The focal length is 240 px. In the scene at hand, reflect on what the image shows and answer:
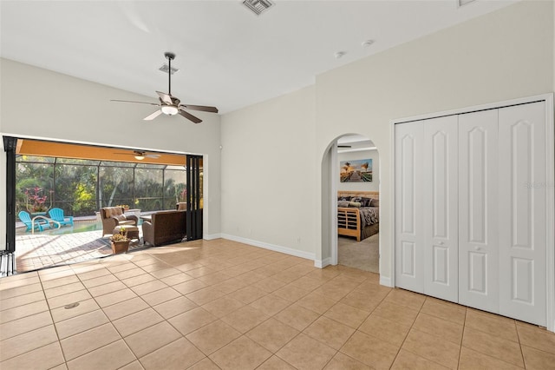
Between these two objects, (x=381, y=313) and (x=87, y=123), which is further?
(x=87, y=123)

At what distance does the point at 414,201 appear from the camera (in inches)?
129

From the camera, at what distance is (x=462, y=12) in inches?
107

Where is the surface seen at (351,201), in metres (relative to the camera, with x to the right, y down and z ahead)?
(2.44, 0.56, 7.82)

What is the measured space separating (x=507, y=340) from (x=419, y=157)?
2109 mm

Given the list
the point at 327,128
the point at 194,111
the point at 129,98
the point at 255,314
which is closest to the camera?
the point at 255,314

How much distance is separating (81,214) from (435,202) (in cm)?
1355

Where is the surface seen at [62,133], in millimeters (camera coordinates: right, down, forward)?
(-3771, -903, 4148)

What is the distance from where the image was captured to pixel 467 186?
9.45 ft

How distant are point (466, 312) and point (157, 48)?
525 centimetres

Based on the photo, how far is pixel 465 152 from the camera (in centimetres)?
290

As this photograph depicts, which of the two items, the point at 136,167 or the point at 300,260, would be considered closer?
the point at 300,260

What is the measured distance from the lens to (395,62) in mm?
3412

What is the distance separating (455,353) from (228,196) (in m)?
5.46

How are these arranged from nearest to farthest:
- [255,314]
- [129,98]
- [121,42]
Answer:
[255,314] < [121,42] < [129,98]

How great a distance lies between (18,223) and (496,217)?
46.7ft

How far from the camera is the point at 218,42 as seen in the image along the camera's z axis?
327 cm

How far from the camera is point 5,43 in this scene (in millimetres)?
3281

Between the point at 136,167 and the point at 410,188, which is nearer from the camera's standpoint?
the point at 410,188

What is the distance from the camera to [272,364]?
1.96 metres

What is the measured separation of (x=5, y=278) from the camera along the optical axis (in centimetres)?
375

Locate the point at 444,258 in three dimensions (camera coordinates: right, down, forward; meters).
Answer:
(2.15, 0.94, 3.05)

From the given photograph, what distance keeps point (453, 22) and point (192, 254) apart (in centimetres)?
575
